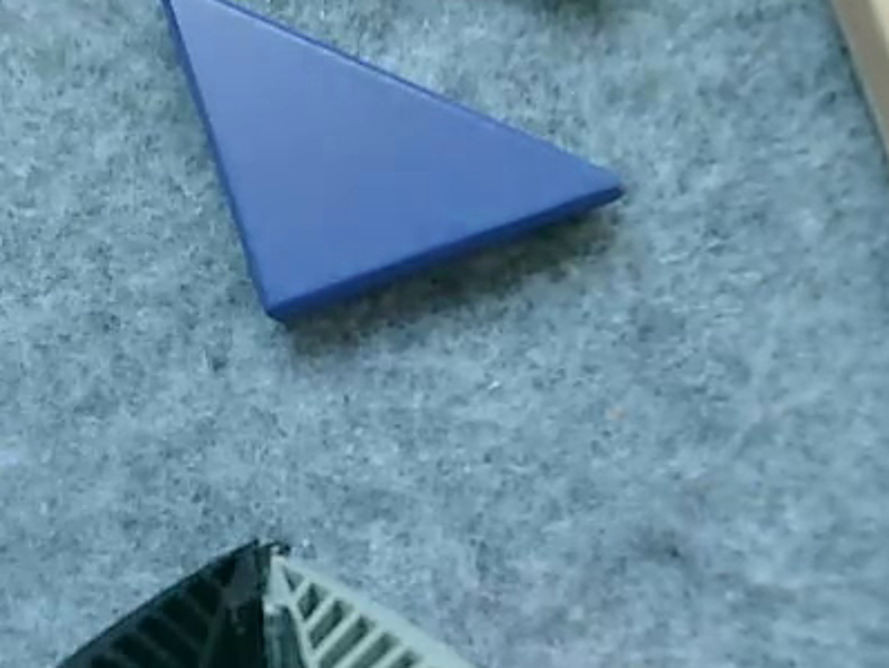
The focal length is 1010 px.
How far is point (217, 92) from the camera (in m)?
0.127
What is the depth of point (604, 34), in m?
0.131
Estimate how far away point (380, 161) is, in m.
0.124
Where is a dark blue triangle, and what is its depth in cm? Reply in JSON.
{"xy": [360, 177], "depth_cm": 12.4}
